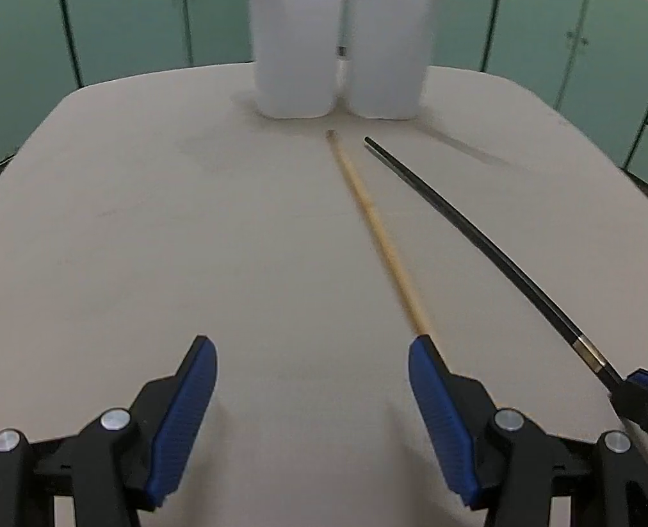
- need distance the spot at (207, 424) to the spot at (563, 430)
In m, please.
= 0.148
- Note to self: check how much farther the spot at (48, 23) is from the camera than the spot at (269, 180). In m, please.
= 0.695
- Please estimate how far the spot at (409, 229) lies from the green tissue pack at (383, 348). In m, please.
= no green tissue pack in this image
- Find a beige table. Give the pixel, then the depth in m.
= (158, 238), 0.209 m
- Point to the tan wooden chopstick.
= (379, 232)
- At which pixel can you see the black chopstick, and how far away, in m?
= (486, 247), 0.212 m
